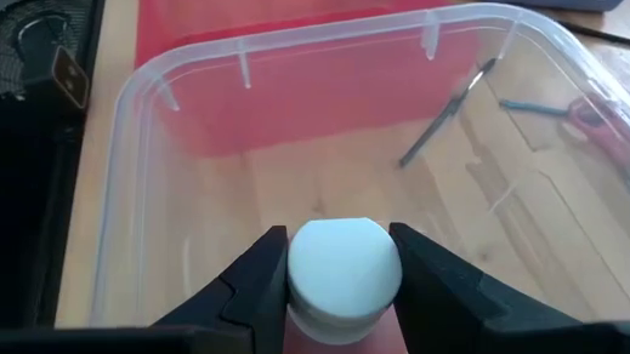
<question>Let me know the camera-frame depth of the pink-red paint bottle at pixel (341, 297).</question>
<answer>It's roughly 3.4 inches from the lens.</answer>
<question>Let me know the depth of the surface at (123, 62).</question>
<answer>It's roughly 15.4 inches from the lens.</answer>
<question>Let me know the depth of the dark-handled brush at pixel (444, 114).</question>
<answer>It's roughly 13.5 inches from the lens.</answer>
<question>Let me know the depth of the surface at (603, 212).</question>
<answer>It's roughly 11.3 inches from the lens.</answer>
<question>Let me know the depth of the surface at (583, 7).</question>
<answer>It's roughly 16.3 inches from the lens.</answer>
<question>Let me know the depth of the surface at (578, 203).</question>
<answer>It's roughly 11.5 inches from the lens.</answer>
